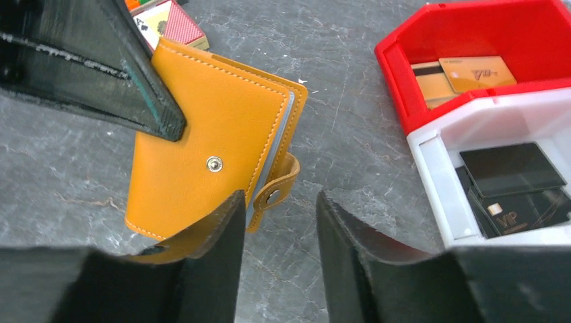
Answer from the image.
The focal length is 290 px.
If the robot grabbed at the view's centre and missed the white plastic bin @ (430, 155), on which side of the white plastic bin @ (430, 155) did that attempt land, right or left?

left

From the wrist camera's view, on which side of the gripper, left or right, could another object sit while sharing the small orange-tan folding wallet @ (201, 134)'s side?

left

